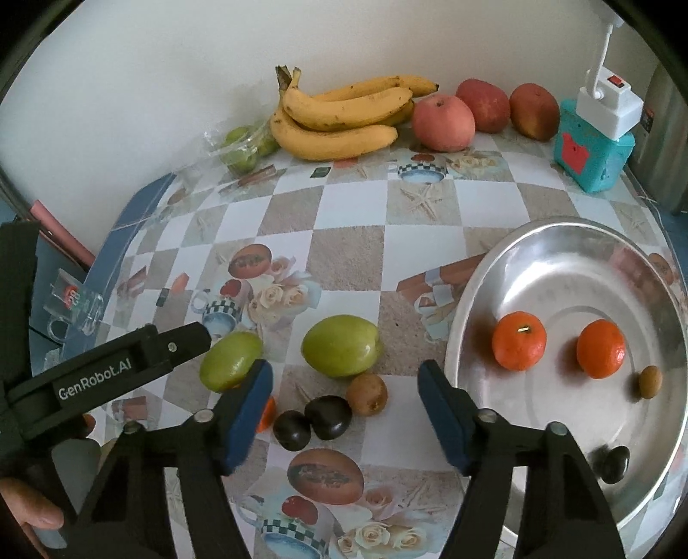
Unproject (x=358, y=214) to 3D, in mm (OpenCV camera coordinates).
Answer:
(14, -73, 229)

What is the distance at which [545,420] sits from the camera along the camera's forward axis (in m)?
0.116

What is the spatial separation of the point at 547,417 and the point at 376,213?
0.209 meters

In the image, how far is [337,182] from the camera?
0.258 metres

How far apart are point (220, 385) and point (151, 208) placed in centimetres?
45.7

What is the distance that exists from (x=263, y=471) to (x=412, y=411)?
0.112 metres

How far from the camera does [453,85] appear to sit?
0.261 m

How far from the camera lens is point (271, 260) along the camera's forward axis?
0.235 metres

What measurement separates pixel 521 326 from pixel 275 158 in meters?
0.355

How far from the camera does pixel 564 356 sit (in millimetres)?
129

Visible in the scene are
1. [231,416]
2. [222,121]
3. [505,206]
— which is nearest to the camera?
[231,416]

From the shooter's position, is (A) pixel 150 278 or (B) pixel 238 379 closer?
(B) pixel 238 379

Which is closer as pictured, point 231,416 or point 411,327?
point 231,416

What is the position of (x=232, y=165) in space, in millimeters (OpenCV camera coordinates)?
(-156, -184, 317)

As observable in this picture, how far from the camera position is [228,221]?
0.929ft

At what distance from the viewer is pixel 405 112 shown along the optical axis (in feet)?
0.816

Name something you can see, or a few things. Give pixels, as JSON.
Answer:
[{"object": "clear plastic container", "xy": [72, 301]}]

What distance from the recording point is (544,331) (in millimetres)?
121
